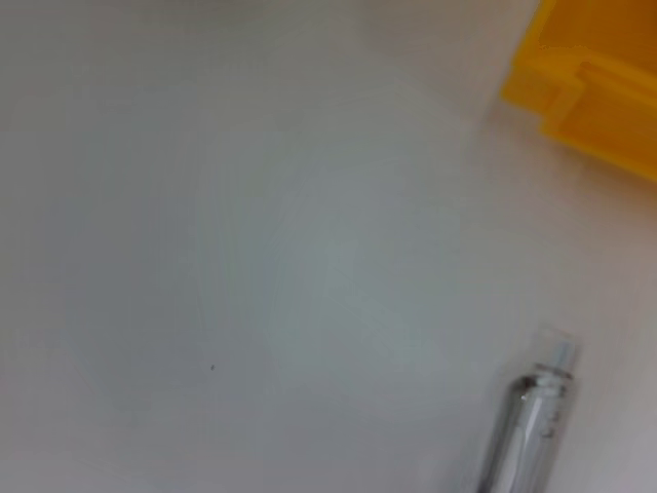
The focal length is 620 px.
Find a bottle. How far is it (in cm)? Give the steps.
Position in the image: (530, 420)
Opposite edges: (501, 408), (562, 426)
Size in the image = √((562 − 501)² + (426 − 408)²) = 64 px
True size ≈ 1.9 cm
Distance = focal length × true size / size in the image = 620 × 1.9 / 64 = 18.4 cm
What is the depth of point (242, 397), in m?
0.193
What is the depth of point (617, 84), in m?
0.140
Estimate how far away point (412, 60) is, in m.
0.207
